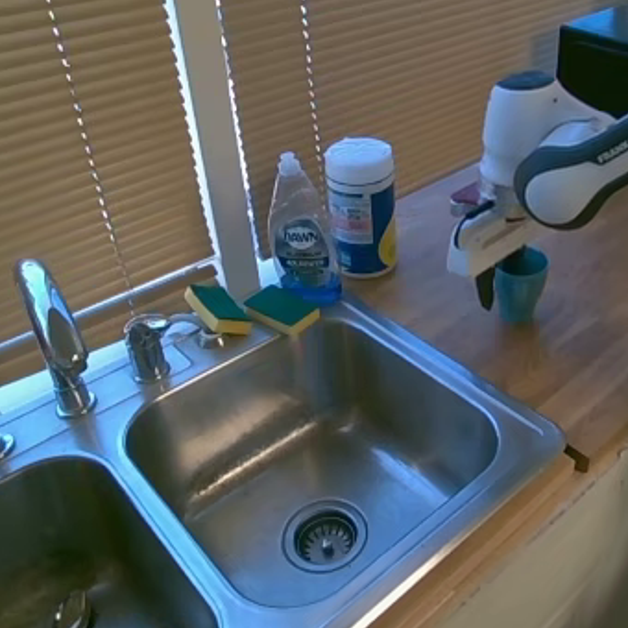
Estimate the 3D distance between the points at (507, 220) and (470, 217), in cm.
6.6
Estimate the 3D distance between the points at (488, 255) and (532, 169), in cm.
19.7
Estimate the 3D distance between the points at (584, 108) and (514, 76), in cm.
9.3
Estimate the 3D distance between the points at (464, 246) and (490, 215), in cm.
5.7
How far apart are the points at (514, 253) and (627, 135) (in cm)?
34.1
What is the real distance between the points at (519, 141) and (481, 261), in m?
0.172
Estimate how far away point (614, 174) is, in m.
0.770
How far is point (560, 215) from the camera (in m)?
0.805
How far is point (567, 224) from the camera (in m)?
0.812
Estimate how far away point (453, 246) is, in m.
0.951
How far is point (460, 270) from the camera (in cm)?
95.4
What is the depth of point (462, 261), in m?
0.947
